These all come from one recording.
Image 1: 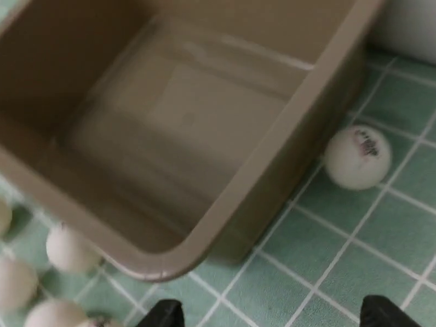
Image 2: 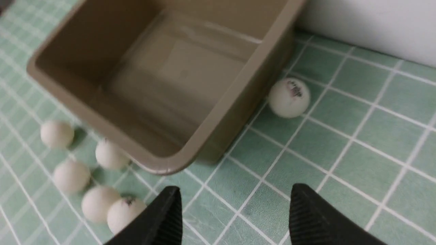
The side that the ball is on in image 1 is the right.
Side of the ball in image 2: right.
